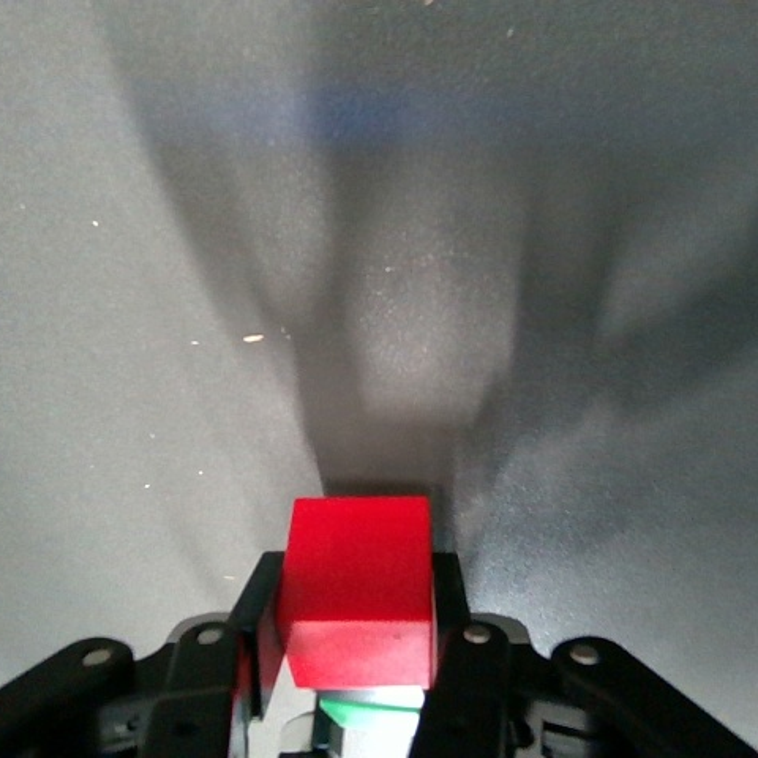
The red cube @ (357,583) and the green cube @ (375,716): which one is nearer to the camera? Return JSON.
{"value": "red cube"}

